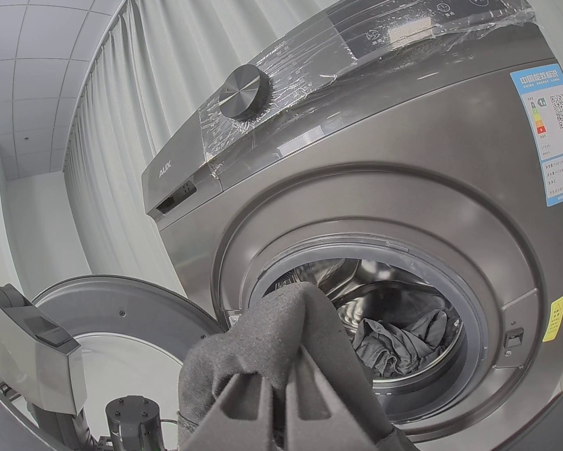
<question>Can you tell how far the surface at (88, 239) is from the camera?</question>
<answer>Depth: 238.3 cm.</answer>
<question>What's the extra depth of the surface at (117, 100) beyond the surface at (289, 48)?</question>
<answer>Depth difference is 104.9 cm.</answer>
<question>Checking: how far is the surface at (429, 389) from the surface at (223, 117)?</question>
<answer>47.5 cm</answer>
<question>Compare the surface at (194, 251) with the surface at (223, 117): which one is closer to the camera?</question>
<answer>Should be the surface at (223, 117).</answer>
